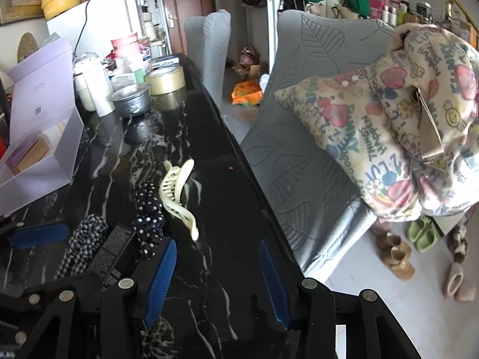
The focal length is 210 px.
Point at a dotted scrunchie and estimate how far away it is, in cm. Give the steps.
Position in the image: (150, 216)
Opposite edges: (133, 223), (164, 216)
Apparent size = √((164 − 133)² + (223 − 216)²) = 32 px
Real size ≈ 2.9 cm
Distance from the camera = focal length × real size / apparent size = 210 × 2.9 / 32 = 19.0 cm
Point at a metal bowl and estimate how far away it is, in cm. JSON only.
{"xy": [131, 99], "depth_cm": 36.1}
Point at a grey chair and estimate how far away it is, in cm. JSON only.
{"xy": [288, 149], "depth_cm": 39.8}
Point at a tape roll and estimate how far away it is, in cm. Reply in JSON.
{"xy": [166, 80], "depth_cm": 46.0}
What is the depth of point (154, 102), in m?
0.447
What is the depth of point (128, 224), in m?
0.215
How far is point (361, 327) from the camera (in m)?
0.049
